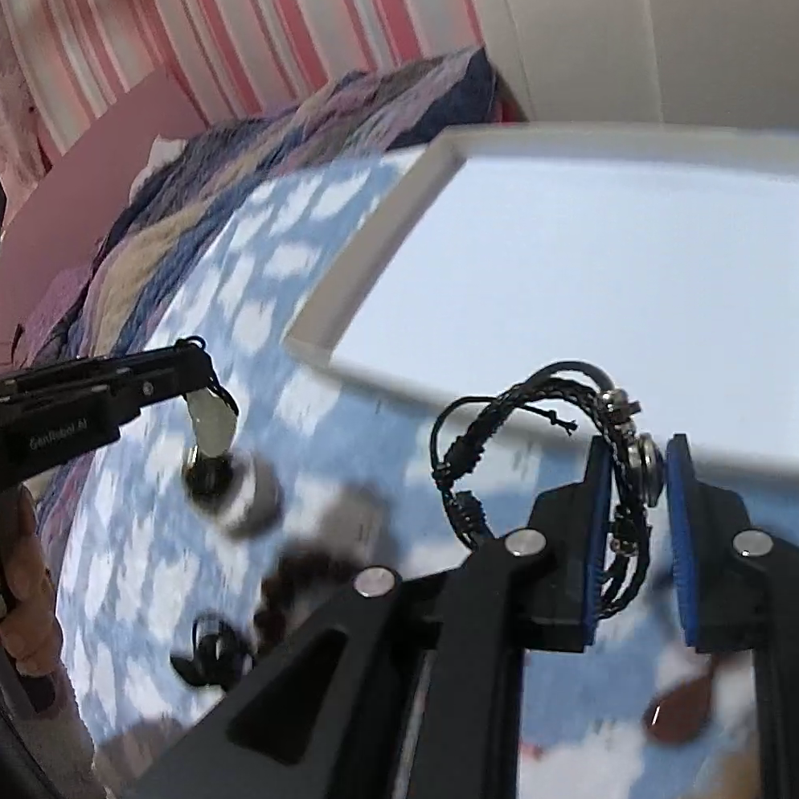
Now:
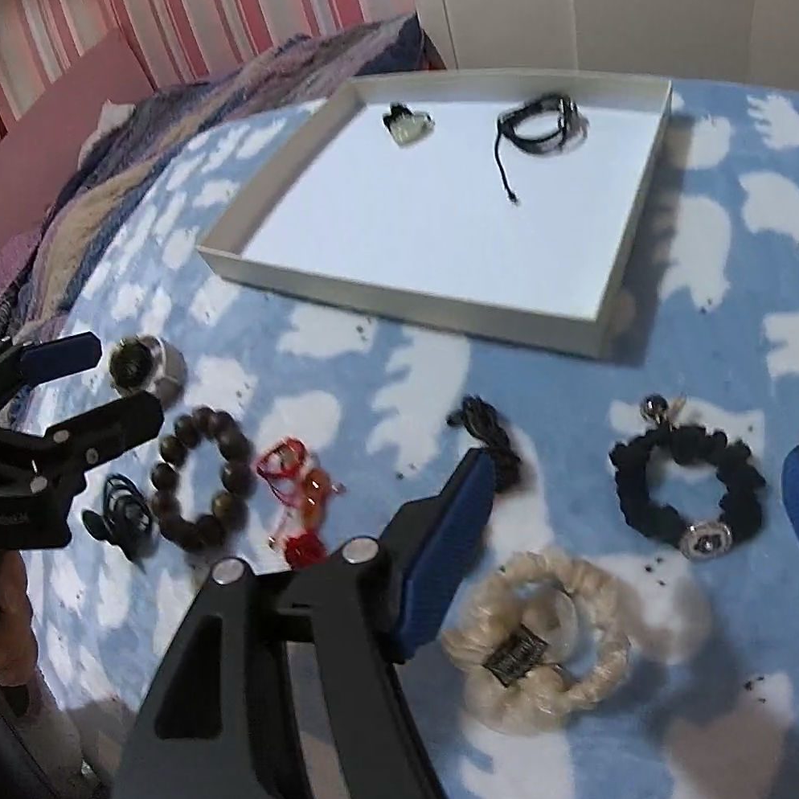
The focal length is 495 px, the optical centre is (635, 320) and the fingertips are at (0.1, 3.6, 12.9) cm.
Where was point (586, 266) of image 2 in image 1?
[792, 383]
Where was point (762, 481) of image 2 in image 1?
out of view
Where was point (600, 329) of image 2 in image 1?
out of view
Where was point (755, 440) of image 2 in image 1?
out of view
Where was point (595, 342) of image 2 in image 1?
out of view
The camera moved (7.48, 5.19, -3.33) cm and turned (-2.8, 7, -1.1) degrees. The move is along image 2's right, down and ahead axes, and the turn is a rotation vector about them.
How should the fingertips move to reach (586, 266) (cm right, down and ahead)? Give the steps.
Same point in image 1: (792, 383)
Lens distortion: small
Corrected for the turn = (792, 383) rotated by (2.8, -7, 1.1) degrees = (726, 359)
Disparity in x = 726 - 586 = 140 px
Pixels from centre = 726 - 635 = 91 px
Depth = (focal length * move right - pixels from centre * move ahead) / disparity = (495 * 7.48 - 91 * (-3.33)) / 140 = (3702.6 - (-303.03)) / 140 = 4005.63 / 140 = 28.6 cm
Right of the camera = (x - centre x) * depth / focal length = (586 - 635) * 28.6 / 495 = -2.8 cm
Down from the camera = (y - centre y) * depth / focal length = (266 - 320) * 28.6 / 495 = -3.1 cm
Offset = (right, down, depth) - fingertips = (-2.8, -3.1, 28.6) - (0.1, 3.6, 12.9) = (-2.9, -6.7, 15.7) cm
Between the fingers? no
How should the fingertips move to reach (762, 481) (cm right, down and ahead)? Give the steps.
Same point in image 1: out of view, so can't triangulate
Estimated depth: about 20.0 cm
Right of the camera: about 5.4 cm
Down from the camera: about 6.9 cm
Offset = (right, down, depth) - fingertips = (5.4, 6.9, 20.0) - (0.1, 3.6, 12.9) = (5.3, 3.3, 7.1) cm
Between the fingers? no
